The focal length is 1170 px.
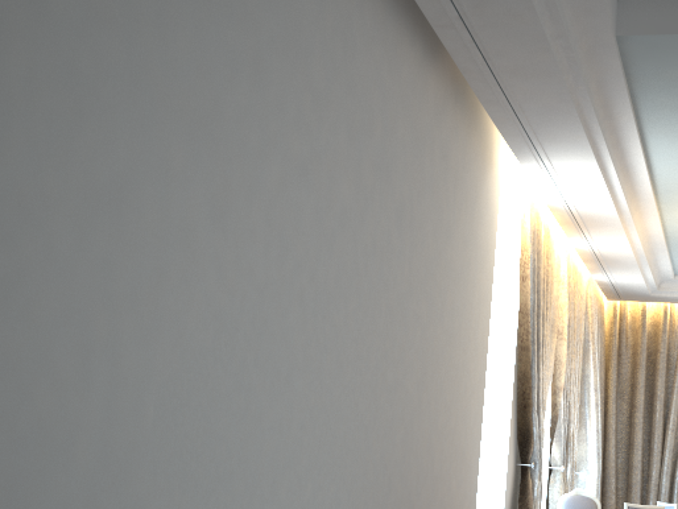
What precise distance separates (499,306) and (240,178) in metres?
7.04

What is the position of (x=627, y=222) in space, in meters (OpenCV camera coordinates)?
(3.09, -0.34, 12.51)

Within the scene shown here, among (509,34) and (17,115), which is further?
(509,34)

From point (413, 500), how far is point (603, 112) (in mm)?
3410

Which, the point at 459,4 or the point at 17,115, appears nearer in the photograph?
the point at 17,115

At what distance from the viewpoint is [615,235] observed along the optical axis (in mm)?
12975

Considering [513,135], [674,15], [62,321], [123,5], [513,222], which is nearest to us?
[62,321]

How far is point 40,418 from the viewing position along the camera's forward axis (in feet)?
12.2

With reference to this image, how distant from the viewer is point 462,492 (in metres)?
9.61

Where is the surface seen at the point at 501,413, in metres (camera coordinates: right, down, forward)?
(1.64, 1.59, 11.62)

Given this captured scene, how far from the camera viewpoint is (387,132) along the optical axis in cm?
723

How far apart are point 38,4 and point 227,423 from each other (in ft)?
6.92

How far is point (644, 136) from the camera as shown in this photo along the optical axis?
10067 millimetres

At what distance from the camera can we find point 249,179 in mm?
5256

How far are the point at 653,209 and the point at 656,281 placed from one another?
4174 millimetres

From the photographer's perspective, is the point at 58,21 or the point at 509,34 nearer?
the point at 58,21

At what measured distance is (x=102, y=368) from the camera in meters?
4.08

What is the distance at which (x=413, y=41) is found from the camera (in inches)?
304

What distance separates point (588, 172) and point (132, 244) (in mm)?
6841

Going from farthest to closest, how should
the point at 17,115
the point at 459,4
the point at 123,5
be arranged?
the point at 459,4
the point at 123,5
the point at 17,115

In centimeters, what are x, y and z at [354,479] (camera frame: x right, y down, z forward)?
(9, 132, 682)

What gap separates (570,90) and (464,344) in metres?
2.31

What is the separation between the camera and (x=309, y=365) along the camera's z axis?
6044 mm
